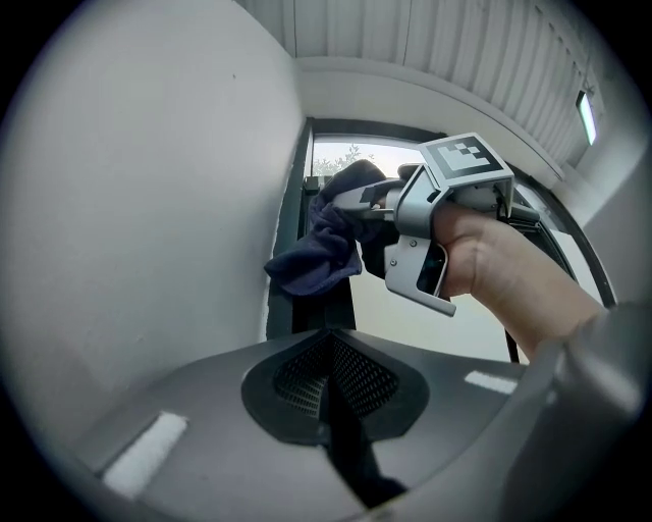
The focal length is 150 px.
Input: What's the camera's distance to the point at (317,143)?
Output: Around 0.780m.
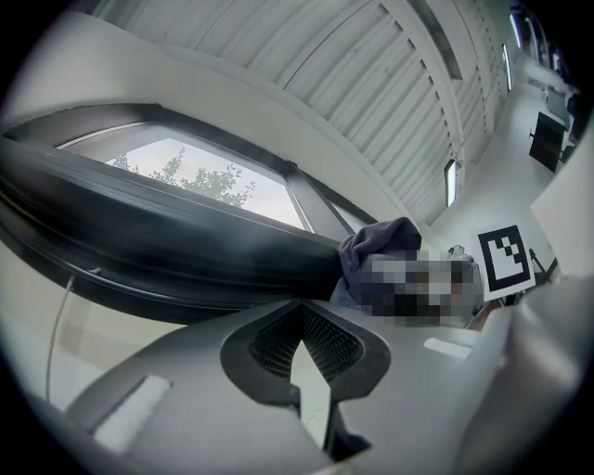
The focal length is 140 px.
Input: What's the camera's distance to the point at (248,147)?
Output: Around 0.741m.
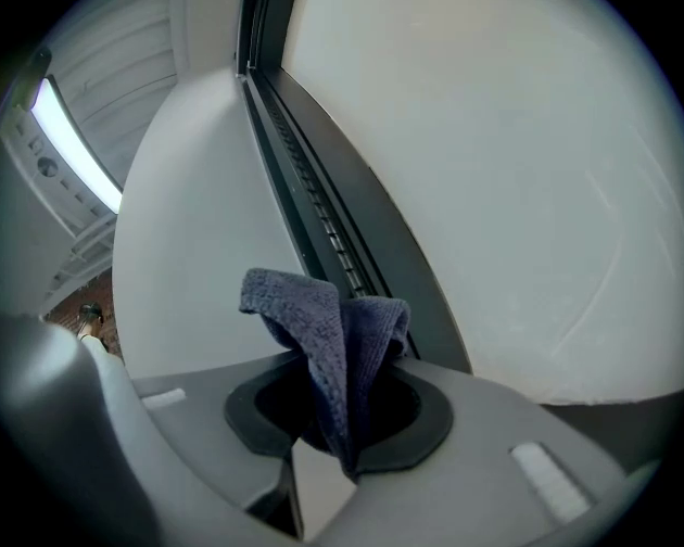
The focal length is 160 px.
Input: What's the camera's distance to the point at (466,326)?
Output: Around 0.122m.
